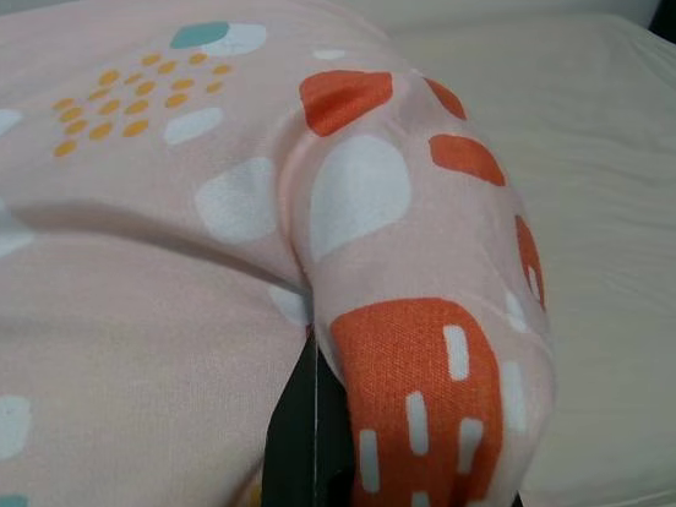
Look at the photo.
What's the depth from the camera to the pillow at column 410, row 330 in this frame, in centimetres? Looking through the camera, the pillow at column 410, row 330 is about 6.6 cm away.
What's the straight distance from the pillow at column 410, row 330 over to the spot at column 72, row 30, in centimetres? The direct distance between the pillow at column 410, row 330 and the spot at column 72, row 30 works out to 19.2 cm.
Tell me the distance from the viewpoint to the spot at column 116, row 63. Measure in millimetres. Along the camera's viewing axis, the spot at column 116, row 63 is 162 mm out.
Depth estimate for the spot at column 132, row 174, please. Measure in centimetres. The spot at column 132, row 174 appears at a camera distance of 11.9 cm.
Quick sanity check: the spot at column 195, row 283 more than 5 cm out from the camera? Yes
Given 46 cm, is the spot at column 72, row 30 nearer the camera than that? Yes
